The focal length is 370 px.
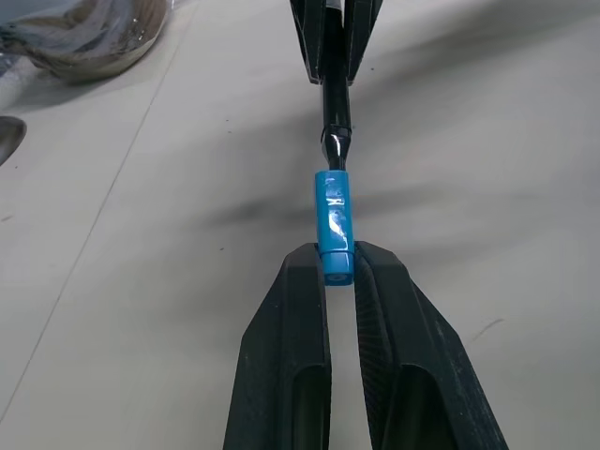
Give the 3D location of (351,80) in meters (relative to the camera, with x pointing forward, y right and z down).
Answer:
(0.134, 0.018, -0.053)

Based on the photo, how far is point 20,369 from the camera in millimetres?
214

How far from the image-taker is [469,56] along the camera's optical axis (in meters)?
0.25

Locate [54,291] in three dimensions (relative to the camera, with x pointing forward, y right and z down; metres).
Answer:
(0.246, -0.166, 0.044)

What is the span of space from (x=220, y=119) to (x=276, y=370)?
27.8 cm

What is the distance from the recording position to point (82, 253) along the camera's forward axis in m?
0.26

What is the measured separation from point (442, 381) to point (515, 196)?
146 millimetres

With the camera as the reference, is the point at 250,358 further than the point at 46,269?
No

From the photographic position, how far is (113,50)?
430 mm

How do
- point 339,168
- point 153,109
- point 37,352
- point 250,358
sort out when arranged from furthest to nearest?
point 153,109, point 37,352, point 339,168, point 250,358

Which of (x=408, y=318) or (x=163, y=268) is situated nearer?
(x=408, y=318)

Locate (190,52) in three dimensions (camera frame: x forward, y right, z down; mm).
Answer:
(420, -126, -199)

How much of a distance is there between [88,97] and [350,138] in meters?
0.44

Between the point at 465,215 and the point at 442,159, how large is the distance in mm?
40

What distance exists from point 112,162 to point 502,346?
0.33 meters

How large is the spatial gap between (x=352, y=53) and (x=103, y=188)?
0.26 meters

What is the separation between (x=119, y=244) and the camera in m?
0.25

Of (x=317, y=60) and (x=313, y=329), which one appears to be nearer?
(x=313, y=329)

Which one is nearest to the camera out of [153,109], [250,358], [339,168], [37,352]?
[250,358]

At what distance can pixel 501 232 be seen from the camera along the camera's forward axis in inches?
6.50

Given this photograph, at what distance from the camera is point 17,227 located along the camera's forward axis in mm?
314

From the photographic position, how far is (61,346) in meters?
0.21

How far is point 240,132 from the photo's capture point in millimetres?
285
